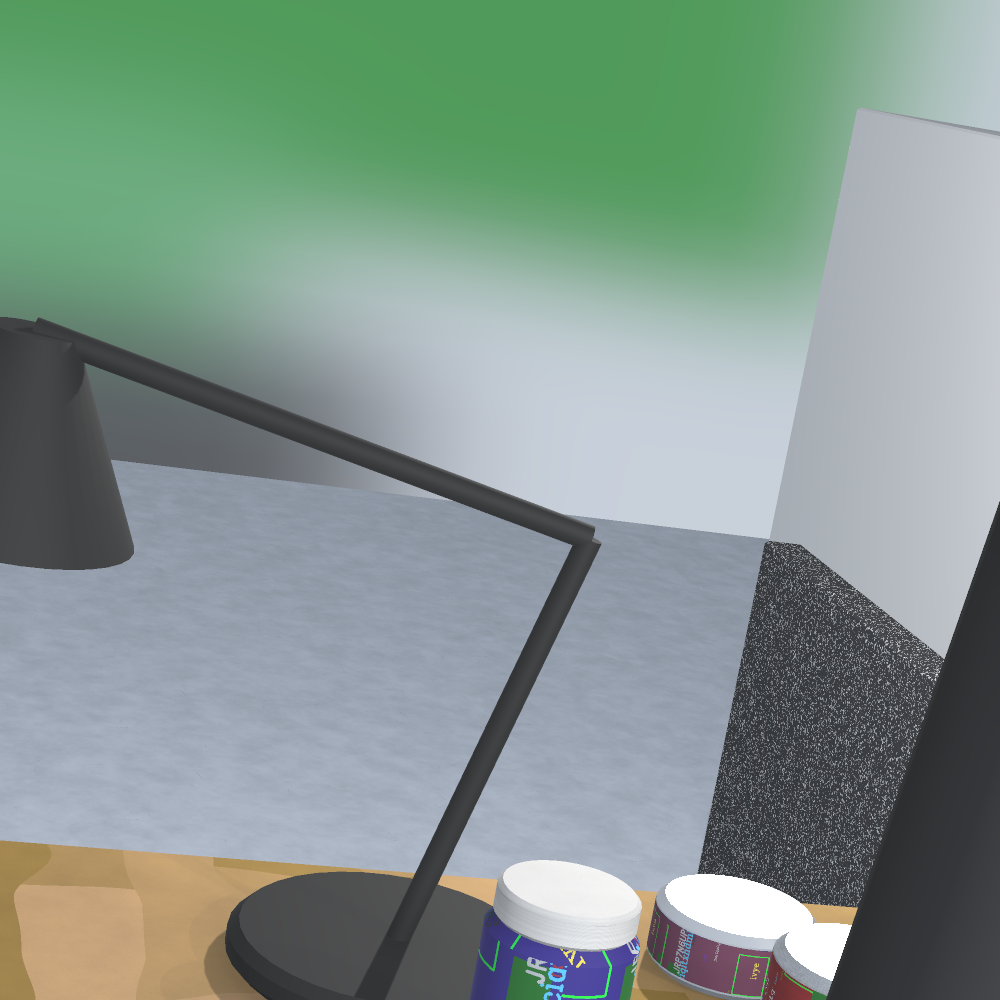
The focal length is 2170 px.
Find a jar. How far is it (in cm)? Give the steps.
Location: (558, 935)
Opposite edges: (482, 930), (636, 930)
Size in the image = 636 − 482 = 154 px
Physical size ≈ 6.4 cm
Depth = focal length × physical size ÷ size in the image = 2170 × 6.4 ÷ 154 = 90.2 cm
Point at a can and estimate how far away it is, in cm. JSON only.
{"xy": [720, 933], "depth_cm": 107.6}
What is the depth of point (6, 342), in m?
0.947
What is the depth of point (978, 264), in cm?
286.4
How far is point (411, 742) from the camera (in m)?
3.697
